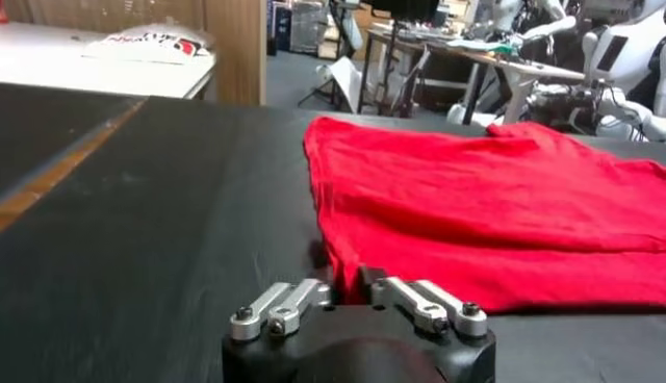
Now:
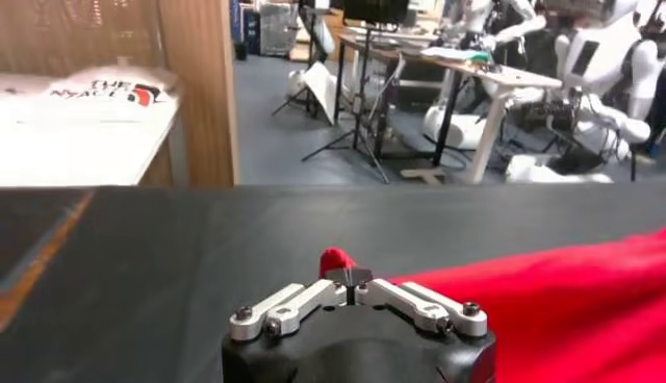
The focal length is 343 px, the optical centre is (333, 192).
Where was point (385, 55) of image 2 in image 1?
[410, 46]
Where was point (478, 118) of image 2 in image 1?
[498, 114]
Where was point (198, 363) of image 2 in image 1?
[231, 189]
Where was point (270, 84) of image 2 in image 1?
[297, 78]
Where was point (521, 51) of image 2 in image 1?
[550, 52]
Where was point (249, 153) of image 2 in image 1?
hidden
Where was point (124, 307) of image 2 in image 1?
[174, 157]
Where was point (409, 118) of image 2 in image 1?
[432, 115]
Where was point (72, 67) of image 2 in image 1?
[124, 27]
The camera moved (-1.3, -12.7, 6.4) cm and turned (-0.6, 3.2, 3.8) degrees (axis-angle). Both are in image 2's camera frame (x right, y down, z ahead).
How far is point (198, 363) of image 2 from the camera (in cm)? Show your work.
Match in image 1: (231, 189)
Lens distortion: small
Corrected for the turn = (231, 189) rotated by (0.6, -3.2, -3.8) degrees = (210, 193)
Parallax in y = 193 - 363 = -170 px
Pixels from centre = 193 - 192 = 1 px
Depth = (focal length * move down - pixels from centre * move ahead) / parallax = (343 * (-12.7) - 1 * 6.4) / (-170) = (-4356.1 - 6.4) / (-170) = -4362.5 / (-170) = 25.7 cm
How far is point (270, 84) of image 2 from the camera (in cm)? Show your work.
Match in image 1: (297, 78)
Lens distortion: small
Corrected for the turn = (297, 78) rotated by (0.6, -3.2, -3.8) degrees = (270, 76)
Parallax in y = 76 - 84 = -8 px, too small to triangulate
Depth ≈ 416.4 cm
